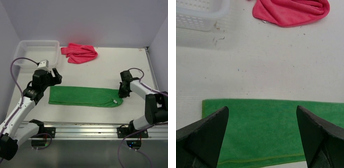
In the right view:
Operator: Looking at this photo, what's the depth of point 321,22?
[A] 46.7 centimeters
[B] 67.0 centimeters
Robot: A
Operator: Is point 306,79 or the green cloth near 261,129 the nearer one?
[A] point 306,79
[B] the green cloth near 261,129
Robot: B
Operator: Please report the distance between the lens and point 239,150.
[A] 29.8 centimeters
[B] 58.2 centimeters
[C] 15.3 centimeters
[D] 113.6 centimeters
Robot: A
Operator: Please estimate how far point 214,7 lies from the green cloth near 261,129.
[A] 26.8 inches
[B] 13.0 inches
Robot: B
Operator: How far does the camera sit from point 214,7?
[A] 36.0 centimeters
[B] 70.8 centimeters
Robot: A
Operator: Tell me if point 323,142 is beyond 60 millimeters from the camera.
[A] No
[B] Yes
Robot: B
